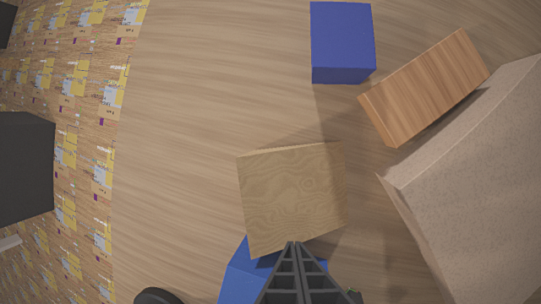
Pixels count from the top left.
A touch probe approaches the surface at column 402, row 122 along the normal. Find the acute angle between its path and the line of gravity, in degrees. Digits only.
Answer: 0
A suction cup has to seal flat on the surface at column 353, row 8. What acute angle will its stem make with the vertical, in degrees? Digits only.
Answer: 0
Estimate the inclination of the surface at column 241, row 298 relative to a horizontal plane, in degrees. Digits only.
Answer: 0
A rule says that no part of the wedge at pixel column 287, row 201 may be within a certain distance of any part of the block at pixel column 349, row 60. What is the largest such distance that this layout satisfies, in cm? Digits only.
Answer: 5.1
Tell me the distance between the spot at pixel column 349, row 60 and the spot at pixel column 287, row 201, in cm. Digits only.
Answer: 11.6
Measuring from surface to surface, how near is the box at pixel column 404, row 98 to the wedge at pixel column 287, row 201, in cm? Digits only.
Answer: 3.2
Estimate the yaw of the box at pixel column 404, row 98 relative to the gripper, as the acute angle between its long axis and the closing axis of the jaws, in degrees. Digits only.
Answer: 36
